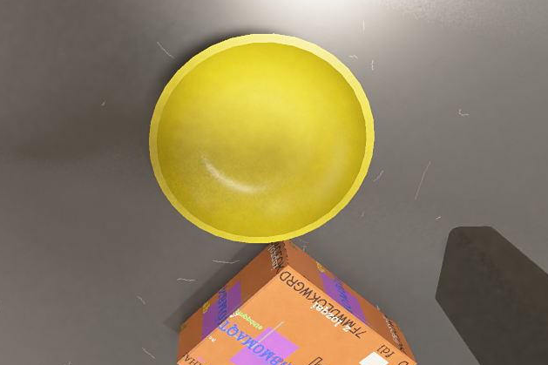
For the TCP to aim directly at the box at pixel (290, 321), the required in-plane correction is 3.4 centimetres right and 8.7 centimetres down.
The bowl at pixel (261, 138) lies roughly 10.3 centimetres from the fingertips.
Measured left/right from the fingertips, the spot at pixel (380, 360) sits 7.8 centimetres right.
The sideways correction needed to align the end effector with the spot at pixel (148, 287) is 3.4 centimetres left.
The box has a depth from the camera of 20.7 centimetres.
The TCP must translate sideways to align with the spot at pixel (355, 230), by 6.7 centimetres right.
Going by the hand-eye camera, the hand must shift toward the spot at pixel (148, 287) down.
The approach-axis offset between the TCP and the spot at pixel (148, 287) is 10.7 centimetres.
